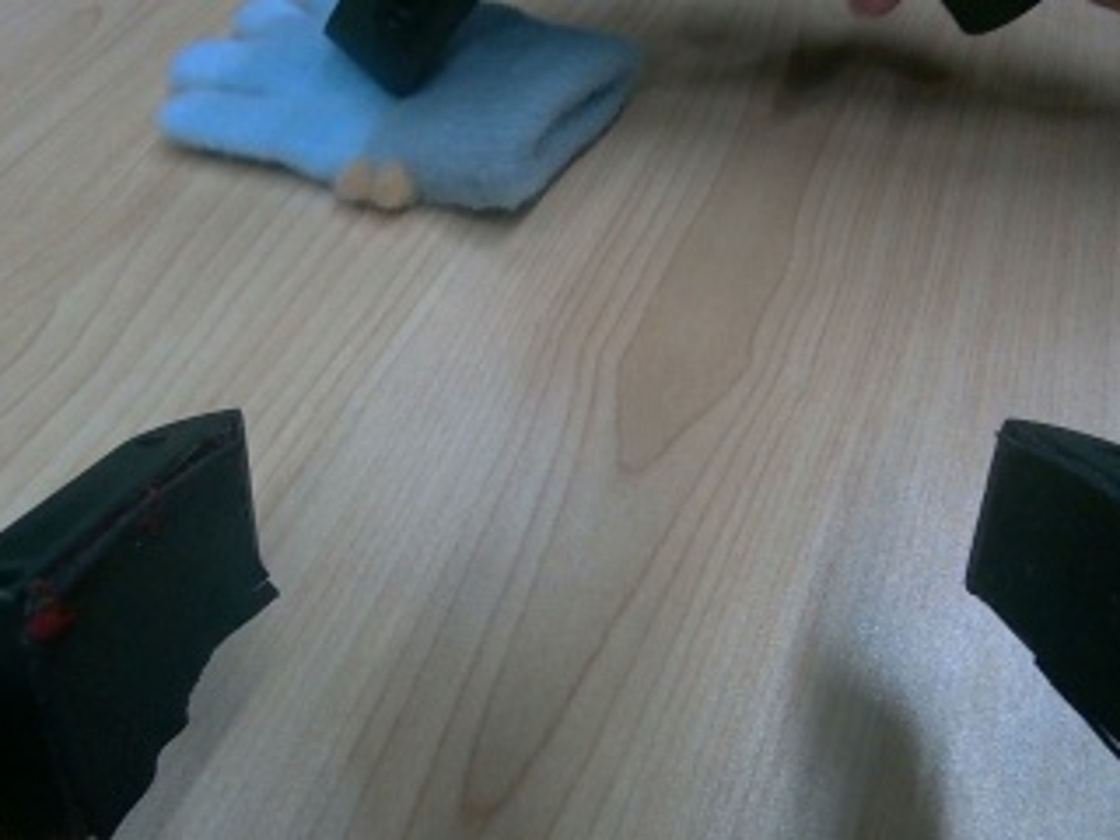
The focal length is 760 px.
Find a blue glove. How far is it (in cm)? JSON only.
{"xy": [467, 145], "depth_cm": 16.1}
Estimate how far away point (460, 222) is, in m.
0.172
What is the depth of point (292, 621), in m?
0.120
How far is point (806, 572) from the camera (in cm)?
11.9
